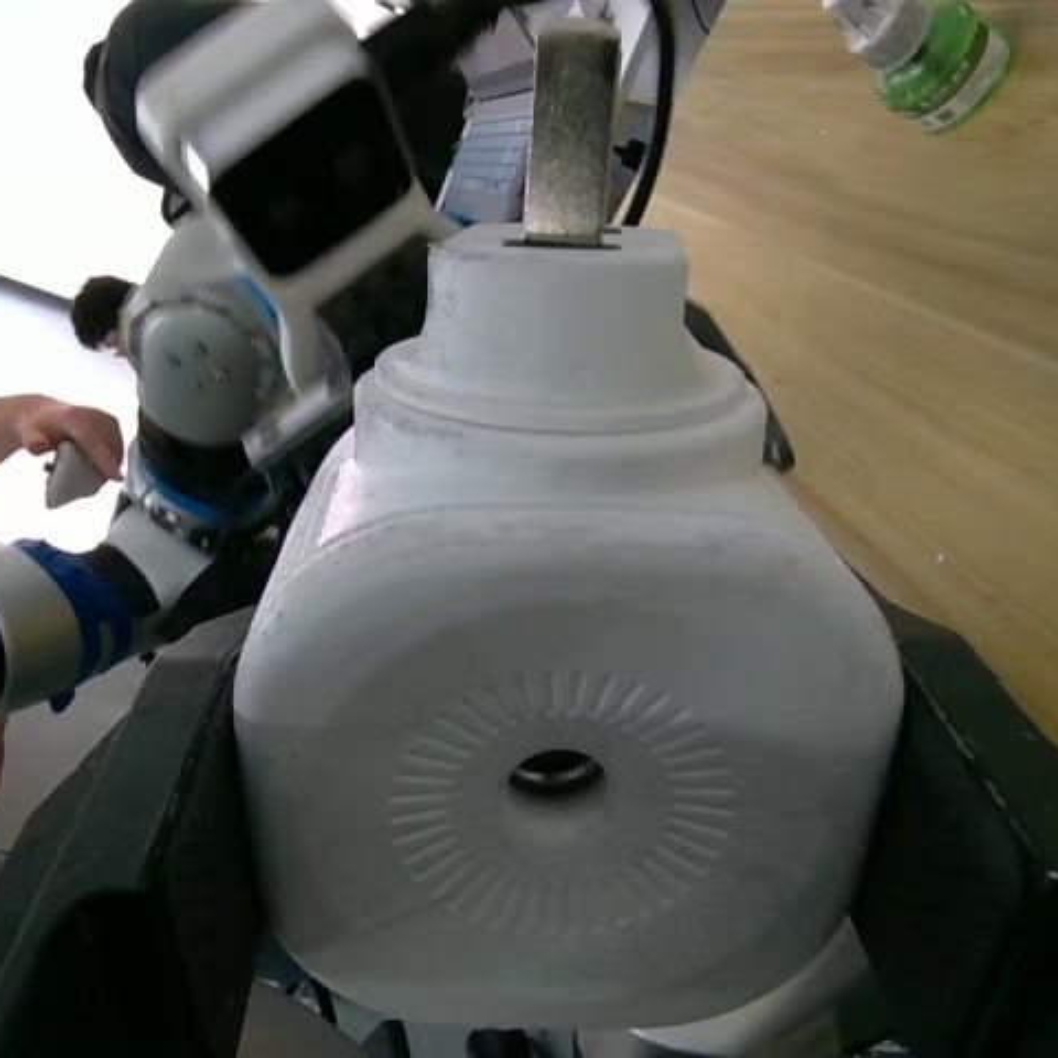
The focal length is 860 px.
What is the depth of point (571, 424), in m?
0.068
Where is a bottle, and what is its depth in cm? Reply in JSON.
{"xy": [567, 695], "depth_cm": 7.0}
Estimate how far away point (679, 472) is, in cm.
6.8
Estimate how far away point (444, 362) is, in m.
0.074
